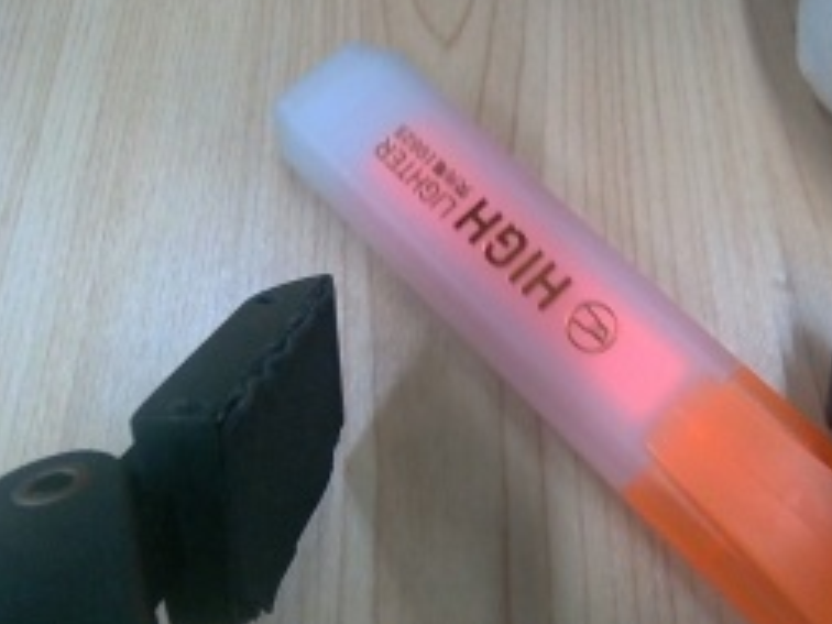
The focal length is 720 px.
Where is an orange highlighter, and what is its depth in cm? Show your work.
Pixel: (728, 467)
Edge pixels: (562, 434), (682, 311)
Apparent size = sqrt((682 - 562)^2 + (434 - 311)^2) = 172 px
True size: about 2.3 cm
Distance = focal length * true size / apparent size = 720 * 2.3 / 172 = 9.6 cm
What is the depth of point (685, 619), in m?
0.095
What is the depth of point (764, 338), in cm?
10.8
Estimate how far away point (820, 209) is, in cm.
11.4
